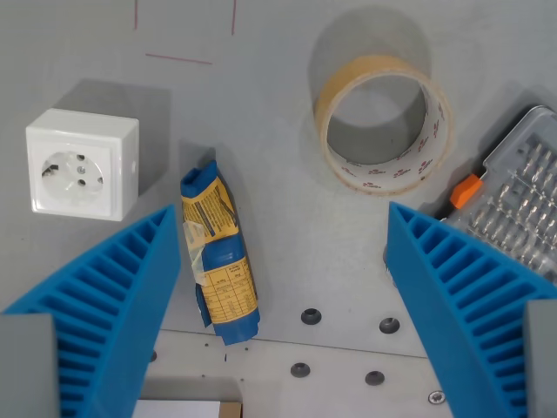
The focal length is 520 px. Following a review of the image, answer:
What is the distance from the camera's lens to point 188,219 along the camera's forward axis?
38.7 cm

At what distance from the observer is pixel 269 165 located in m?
0.399

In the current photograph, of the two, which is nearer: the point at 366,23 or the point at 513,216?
the point at 366,23

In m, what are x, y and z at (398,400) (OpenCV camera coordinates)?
(0.111, 0.177, 0.504)

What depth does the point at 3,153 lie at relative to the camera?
39.2cm

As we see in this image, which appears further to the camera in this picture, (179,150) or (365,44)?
(179,150)

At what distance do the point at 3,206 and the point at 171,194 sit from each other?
0.130 metres

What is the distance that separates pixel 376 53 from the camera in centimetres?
36.3

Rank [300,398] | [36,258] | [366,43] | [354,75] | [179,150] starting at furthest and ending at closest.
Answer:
[300,398] → [36,258] → [179,150] → [366,43] → [354,75]

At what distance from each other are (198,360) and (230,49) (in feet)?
0.903

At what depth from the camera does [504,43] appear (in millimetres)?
363

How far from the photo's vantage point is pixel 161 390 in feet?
1.625

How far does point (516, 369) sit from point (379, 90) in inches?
11.99

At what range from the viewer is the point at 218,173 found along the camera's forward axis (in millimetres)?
401

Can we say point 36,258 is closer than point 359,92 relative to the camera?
No

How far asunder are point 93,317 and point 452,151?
341 millimetres

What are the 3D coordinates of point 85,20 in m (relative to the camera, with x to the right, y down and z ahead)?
(-0.129, -0.128, 0.352)

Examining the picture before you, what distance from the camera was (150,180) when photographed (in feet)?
1.323

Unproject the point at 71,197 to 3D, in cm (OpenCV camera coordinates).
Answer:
(-14.4, -1.2, 36.4)

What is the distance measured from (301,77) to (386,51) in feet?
0.199

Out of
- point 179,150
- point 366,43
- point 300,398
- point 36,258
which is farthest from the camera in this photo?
point 300,398

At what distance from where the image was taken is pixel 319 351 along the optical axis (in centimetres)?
47.7

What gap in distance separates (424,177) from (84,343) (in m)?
0.289
